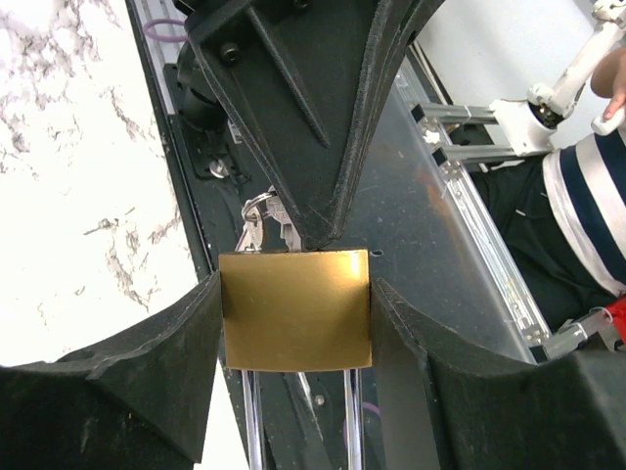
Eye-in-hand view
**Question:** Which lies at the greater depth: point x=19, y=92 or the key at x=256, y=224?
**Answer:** Point x=19, y=92.

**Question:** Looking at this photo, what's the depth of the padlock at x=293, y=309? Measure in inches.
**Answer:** ~5.5 inches.

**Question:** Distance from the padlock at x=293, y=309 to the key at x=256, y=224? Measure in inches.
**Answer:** ~1.5 inches.

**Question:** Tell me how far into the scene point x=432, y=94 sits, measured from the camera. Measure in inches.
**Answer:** ~98.2 inches.

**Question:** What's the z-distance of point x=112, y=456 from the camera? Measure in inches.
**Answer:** ~2.6 inches.

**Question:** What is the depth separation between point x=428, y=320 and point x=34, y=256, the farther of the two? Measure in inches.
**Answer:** ~11.7 inches.

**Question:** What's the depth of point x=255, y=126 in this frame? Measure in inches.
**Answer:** ~5.3 inches.

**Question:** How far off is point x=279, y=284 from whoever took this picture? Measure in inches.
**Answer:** ~5.5 inches.

